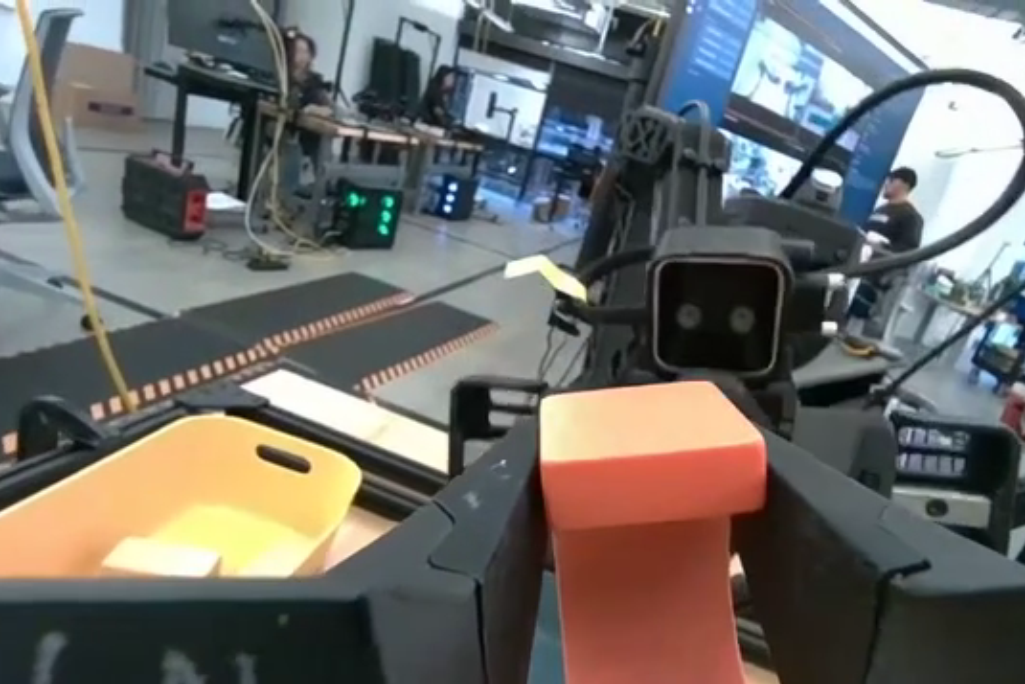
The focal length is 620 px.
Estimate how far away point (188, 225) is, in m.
3.597
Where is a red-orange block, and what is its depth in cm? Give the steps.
Position in the image: (652, 449)
Opposite edges: (542, 463), (763, 444)
Size in pixels = √((763 − 542)² + (463 − 444)²) = 222 px
Physical size ≈ 2.9 cm
Depth = focal length × physical size ÷ size in pixels = 620 × 2.9 ÷ 222 = 8.1 cm
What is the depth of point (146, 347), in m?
2.378
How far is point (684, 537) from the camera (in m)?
0.089
